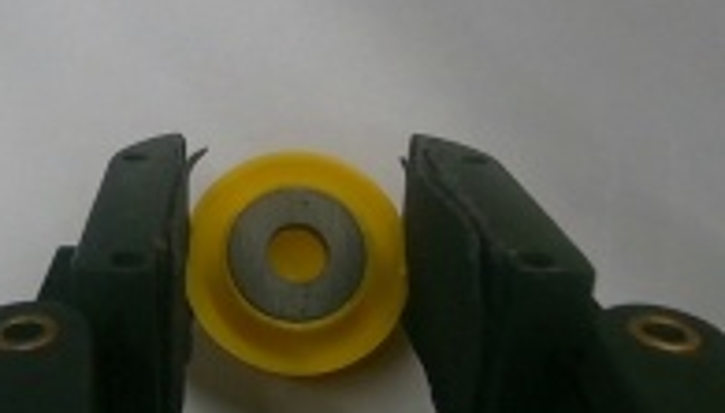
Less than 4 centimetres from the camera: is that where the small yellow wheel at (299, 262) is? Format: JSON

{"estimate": false}

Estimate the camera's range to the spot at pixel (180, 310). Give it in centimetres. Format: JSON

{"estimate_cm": 8.7}

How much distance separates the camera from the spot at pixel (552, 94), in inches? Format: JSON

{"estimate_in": 5.5}

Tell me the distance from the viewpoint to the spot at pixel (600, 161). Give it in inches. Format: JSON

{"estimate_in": 5.2}

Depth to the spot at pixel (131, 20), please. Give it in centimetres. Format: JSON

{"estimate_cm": 13.8}

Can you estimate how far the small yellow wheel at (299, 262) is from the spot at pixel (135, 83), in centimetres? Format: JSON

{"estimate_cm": 5.6}

